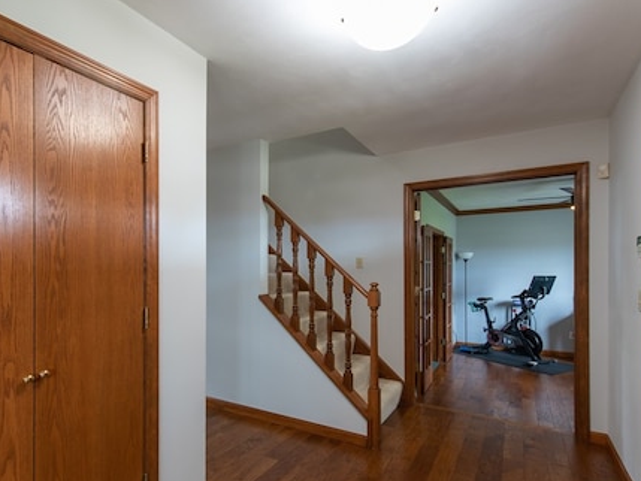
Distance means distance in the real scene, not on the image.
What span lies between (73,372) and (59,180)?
712 mm

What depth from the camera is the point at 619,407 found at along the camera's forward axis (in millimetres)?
2635

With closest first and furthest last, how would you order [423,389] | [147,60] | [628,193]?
[147,60]
[628,193]
[423,389]

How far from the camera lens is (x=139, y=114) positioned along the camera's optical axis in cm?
161

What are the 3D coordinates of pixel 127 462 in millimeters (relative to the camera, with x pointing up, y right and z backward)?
(-945, -822, -1457)

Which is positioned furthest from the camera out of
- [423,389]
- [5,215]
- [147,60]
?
[423,389]

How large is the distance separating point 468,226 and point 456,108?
15.0ft

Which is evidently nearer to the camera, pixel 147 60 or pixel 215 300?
pixel 147 60

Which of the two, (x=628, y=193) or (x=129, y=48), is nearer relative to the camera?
(x=129, y=48)

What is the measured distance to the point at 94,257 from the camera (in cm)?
137

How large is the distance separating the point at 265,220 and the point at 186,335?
1661mm

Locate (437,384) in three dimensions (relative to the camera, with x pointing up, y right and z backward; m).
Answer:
(-1.64, 1.28, -4.38)

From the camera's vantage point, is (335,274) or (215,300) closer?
(215,300)

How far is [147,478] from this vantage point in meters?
1.54

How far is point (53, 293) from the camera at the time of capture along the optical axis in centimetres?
123

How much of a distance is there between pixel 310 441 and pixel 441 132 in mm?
2649

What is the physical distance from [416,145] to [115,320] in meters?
2.98

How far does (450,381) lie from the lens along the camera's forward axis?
14.8ft

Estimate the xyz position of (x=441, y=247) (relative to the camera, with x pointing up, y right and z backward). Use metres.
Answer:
(-0.11, 1.55, -5.27)

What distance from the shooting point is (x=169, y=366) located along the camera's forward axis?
1.70m

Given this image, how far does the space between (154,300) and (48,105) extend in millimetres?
856

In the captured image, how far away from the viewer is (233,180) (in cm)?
343

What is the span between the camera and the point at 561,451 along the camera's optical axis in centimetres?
283
